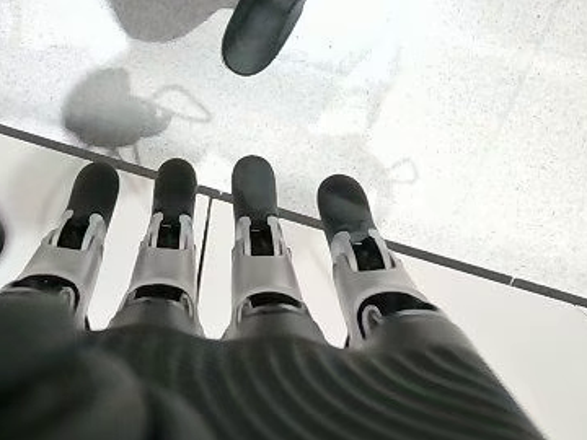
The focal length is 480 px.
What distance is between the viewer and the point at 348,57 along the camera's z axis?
0.58m

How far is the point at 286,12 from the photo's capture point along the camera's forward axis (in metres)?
0.53

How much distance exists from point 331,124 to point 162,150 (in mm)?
208

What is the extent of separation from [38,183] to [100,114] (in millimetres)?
196

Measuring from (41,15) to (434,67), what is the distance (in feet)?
1.52

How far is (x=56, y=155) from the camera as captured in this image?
0.46 meters

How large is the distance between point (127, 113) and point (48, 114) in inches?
4.00

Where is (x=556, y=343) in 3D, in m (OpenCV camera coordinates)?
(0.213, 0.101, 0.480)

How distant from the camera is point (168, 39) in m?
0.54

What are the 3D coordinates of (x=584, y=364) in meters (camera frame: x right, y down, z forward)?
(0.222, 0.111, 0.458)

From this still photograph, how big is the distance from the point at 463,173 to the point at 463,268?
0.12 metres

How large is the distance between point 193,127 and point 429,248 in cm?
33.5

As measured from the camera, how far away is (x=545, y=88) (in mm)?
629

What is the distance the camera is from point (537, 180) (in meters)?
0.67

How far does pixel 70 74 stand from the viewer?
1.763 feet

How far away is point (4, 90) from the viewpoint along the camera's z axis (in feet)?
1.74

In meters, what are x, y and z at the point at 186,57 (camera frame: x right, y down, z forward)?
(-0.123, -0.192, 0.553)

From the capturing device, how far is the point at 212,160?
0.60 meters
